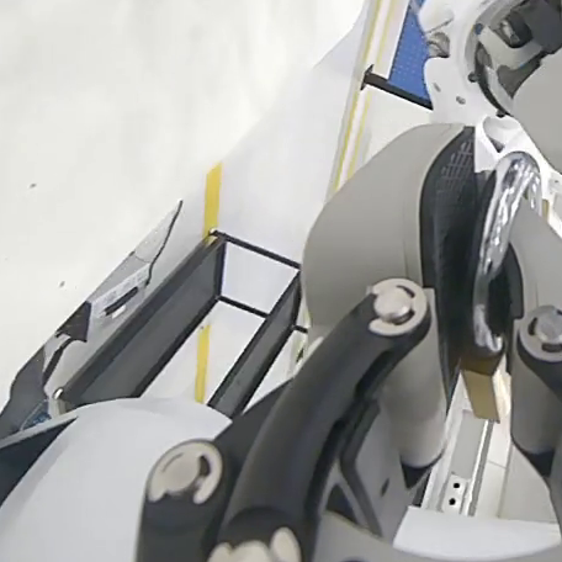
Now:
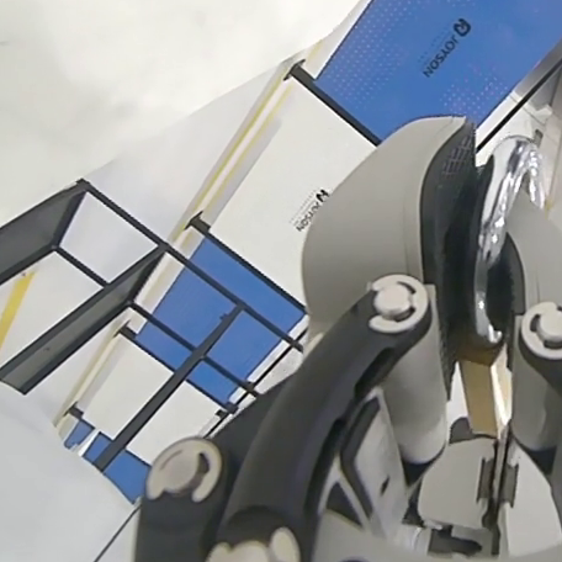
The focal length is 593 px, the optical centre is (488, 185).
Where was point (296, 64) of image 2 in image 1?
[367, 70]
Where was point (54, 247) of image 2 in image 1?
[218, 297]
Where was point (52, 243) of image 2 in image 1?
[214, 294]
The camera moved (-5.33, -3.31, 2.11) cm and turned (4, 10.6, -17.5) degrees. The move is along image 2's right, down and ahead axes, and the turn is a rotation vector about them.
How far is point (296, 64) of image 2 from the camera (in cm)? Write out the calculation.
Match in image 1: (367, 70)
Lens distortion: small
Corrected for the turn = (367, 70) rotated by (-4, -10.6, 17.5) degrees = (288, 58)
Shift in x = 288 − 296 = -8 px, too small to triangulate
Depth by eye ≈ 370.4 cm
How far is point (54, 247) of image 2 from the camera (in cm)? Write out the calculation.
Match in image 1: (218, 297)
Lens distortion: too large to triangulate
Depth by eye ≈ 228.5 cm
